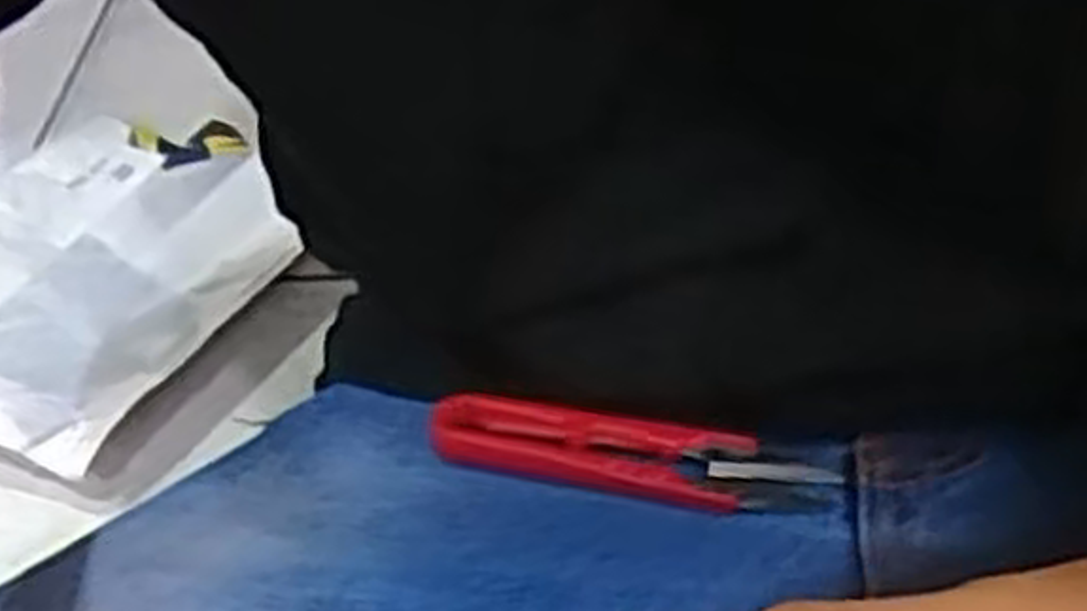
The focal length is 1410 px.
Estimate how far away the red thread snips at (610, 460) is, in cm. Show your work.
Opposite edges: (428, 422), (835, 494)
Real span ≈ 10.3 cm
Apparent span = √((835 - 428)² + (494 - 422)²) = 413 px
Distance from the camera = focal length · real span / apparent span = 1410 · 10.3 / 413 = 35.2 cm
